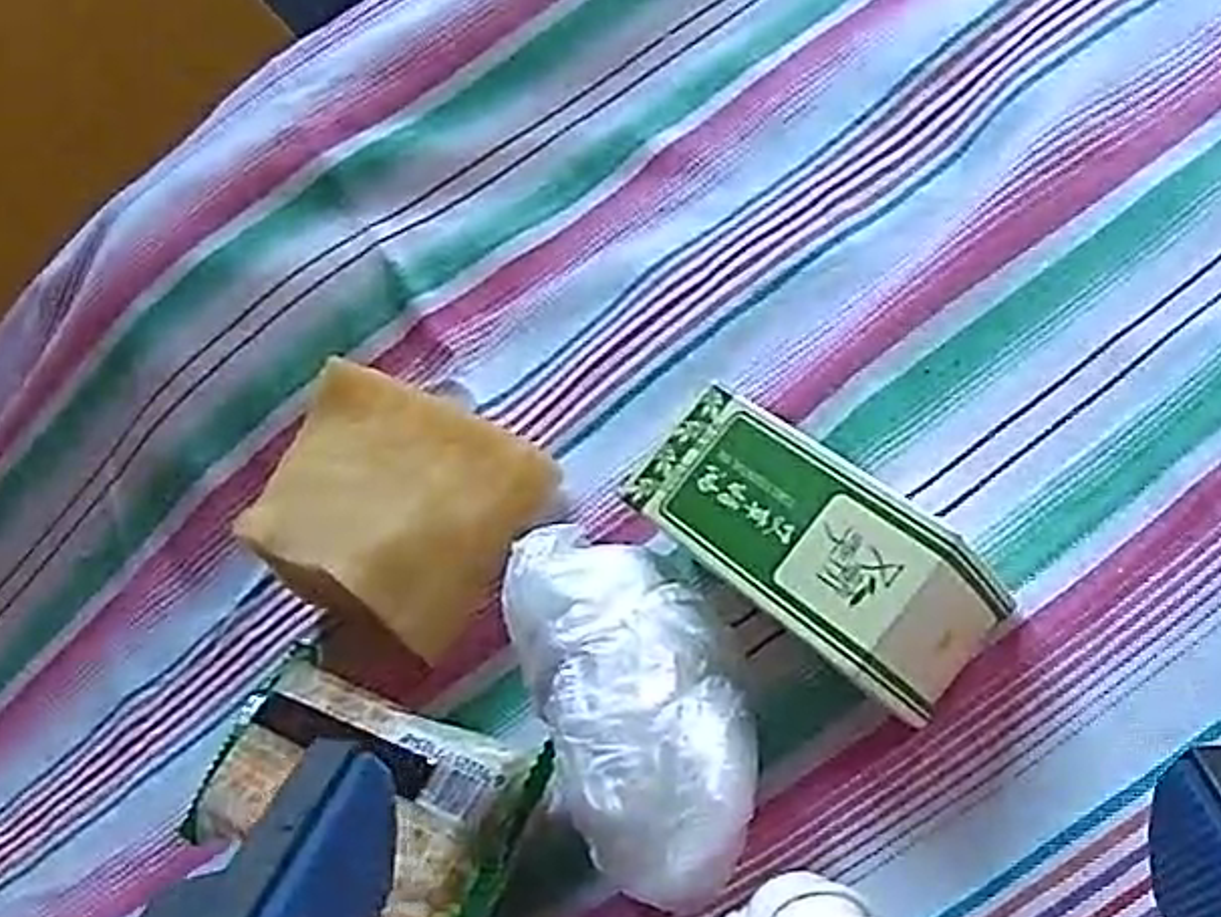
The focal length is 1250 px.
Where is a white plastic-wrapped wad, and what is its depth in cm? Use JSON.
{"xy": [627, 668], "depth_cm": 21.9}
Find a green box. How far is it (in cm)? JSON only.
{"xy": [772, 512], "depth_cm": 22.7}
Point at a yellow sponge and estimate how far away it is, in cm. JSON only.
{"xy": [391, 512], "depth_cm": 28.0}
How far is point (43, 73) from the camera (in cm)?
74.7
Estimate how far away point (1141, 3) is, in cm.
28.4
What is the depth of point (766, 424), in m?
0.239
